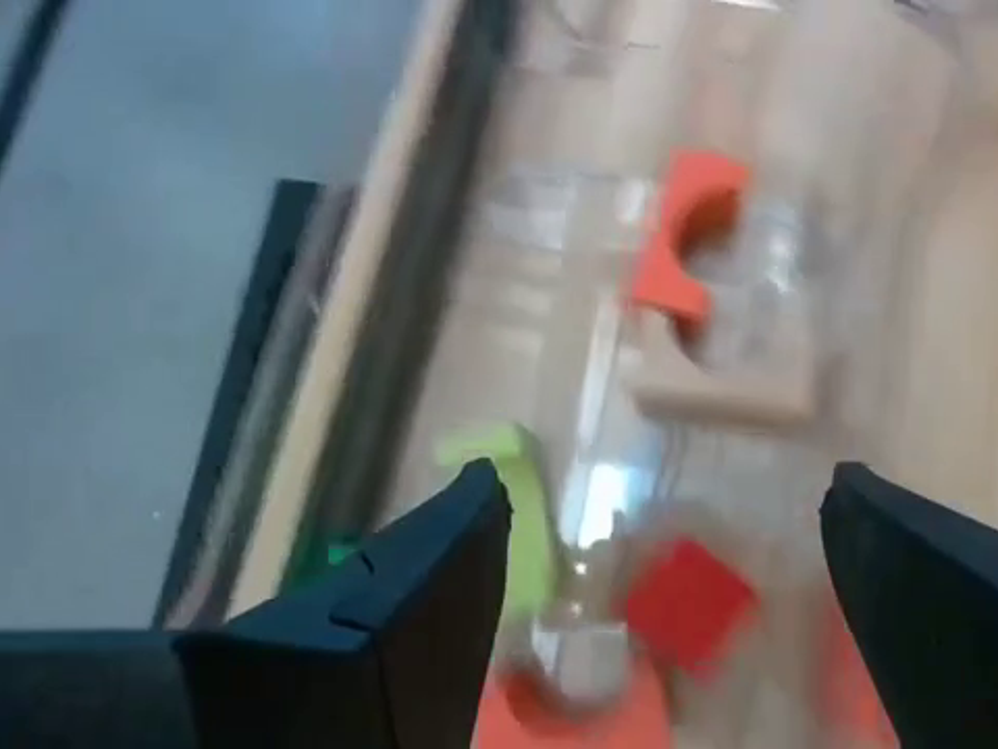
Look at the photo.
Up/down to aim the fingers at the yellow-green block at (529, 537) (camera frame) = down
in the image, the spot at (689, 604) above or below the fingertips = below
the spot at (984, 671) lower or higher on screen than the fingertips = lower
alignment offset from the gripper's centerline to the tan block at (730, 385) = right: 32 mm, down: 22 mm
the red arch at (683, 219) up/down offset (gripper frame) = up: 28 mm
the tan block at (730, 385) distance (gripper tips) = 117 mm
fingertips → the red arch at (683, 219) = 153 mm
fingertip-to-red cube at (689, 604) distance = 86 mm
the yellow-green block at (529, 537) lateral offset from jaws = left: 35 mm
